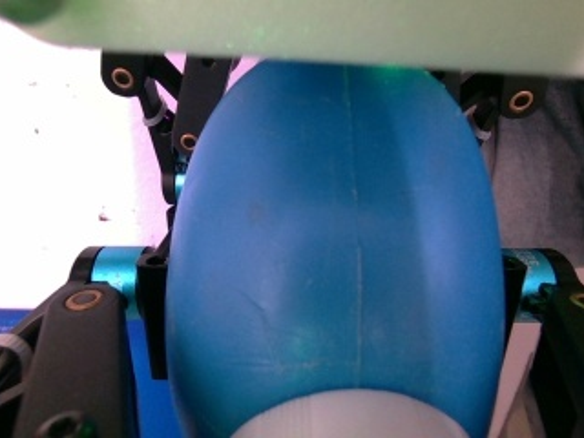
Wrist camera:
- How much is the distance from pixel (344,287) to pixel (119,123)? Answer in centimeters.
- ~25.8 centimeters
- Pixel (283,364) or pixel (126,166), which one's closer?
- It looks like pixel (283,364) is nearer.
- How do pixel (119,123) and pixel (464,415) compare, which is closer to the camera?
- Pretty sure it's pixel (464,415).
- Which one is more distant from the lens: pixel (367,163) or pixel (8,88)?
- It would be pixel (8,88).
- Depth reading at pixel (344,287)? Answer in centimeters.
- 6.2 centimeters or so.
